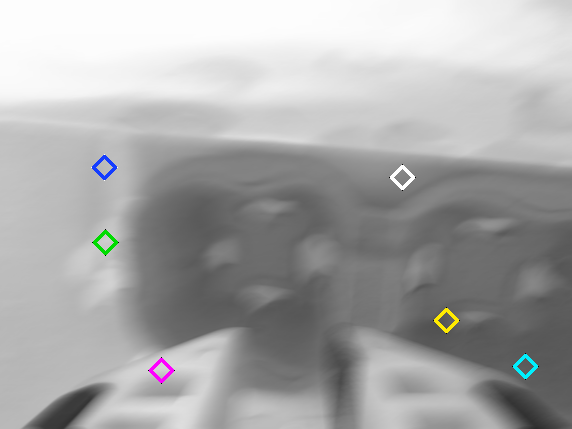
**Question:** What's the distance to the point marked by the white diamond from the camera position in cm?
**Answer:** 17.2

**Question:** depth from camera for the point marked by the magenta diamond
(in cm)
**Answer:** 7.0

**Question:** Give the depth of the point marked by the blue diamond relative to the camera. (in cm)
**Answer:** 20.6

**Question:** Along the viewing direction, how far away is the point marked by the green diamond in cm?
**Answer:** 21.8

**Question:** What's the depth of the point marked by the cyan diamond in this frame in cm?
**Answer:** 17.4

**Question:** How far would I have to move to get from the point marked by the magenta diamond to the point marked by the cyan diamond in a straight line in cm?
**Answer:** 18.5

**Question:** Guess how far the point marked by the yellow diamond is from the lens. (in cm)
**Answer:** 18.2

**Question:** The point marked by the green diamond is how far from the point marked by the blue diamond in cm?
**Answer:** 4.7

